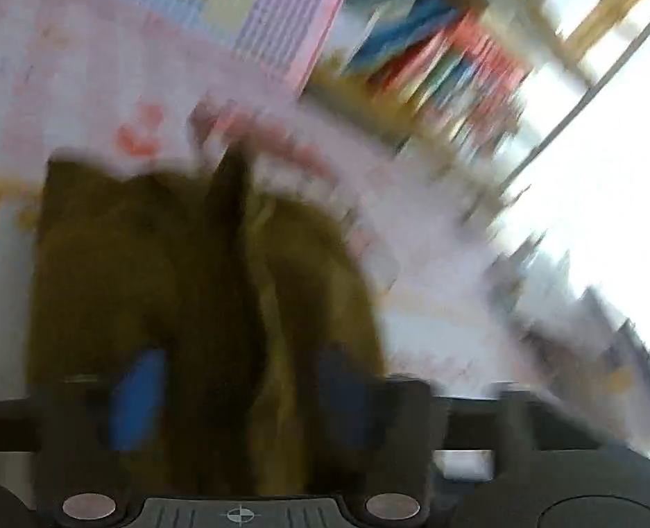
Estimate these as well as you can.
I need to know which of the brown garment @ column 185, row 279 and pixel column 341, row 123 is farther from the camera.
Pixel column 341, row 123 is deeper.
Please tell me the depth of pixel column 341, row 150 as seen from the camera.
Estimated at 606 millimeters.
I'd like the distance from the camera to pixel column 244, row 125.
Looks like 465 millimeters.
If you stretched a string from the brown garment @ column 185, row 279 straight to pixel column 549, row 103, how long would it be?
approx 873 millimeters
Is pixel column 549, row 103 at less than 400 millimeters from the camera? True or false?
False
